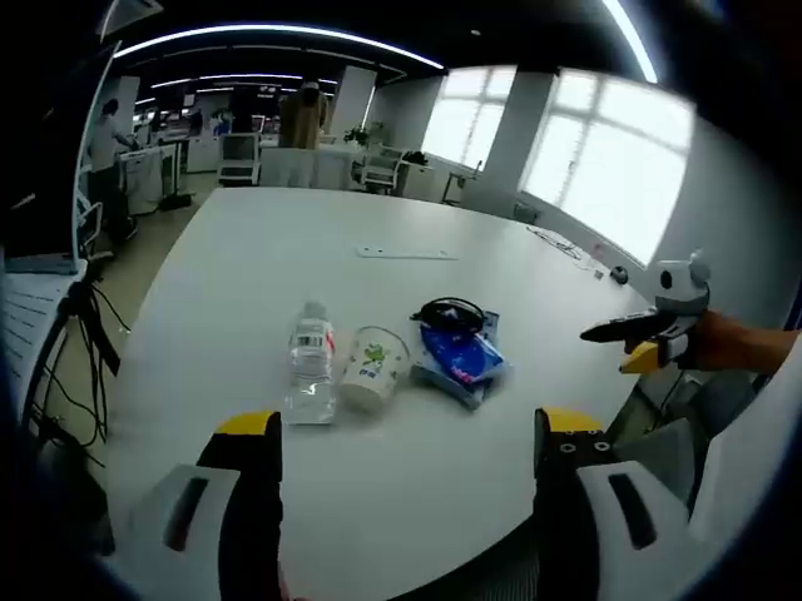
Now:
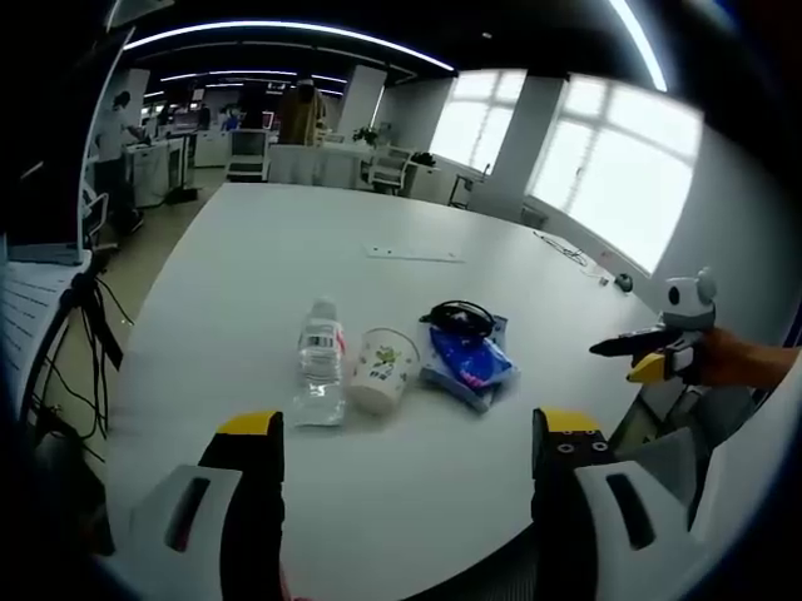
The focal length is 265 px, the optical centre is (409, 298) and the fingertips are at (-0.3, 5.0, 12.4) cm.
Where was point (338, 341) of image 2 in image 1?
[327, 340]
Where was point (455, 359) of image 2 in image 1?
[446, 356]
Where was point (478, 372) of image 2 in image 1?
[469, 368]
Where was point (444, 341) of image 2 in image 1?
[434, 338]
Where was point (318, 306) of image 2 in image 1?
[309, 306]
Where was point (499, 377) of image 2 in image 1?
[490, 372]
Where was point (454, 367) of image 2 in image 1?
[445, 364]
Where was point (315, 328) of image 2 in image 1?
[305, 328]
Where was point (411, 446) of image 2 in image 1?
[403, 443]
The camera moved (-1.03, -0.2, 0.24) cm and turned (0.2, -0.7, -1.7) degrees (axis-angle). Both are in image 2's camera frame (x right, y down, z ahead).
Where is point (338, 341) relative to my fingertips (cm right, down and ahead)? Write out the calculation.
Match in image 1: (327, 340)
Lens distortion: small
Without the rotation = (327, 340) rotated by (-0.2, 0.7, 1.7) degrees = (329, 338)
Shift in x = 329 − 338 = -9 px, too small to triangulate
Estimated depth ≈ 28.3 cm
Right of the camera ≈ -7.9 cm
Down from the camera ≈ 4.7 cm
Offset = (right, down, depth) − fingertips = (-7.9, 4.7, 28.3) − (-0.3, 5.0, 12.4) = (-7.6, -0.3, 15.9) cm
Between the fingers? no
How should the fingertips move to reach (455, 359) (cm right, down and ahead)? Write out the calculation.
Match in image 1: (446, 356)
Lens distortion: small
Without the rotation = (446, 356) rotated by (-0.2, 0.7, 1.7) degrees = (448, 358)
Shift in x = 448 − 455 = -7 px, too small to triangulate
Estimated depth ≈ 35.9 cm
Right of the camera ≈ 6.4 cm
Down from the camera ≈ 8.6 cm
Offset = (right, down, depth) − fingertips = (6.4, 8.6, 35.9) − (-0.3, 5.0, 12.4) = (6.7, 3.6, 23.5) cm
Between the fingers? no
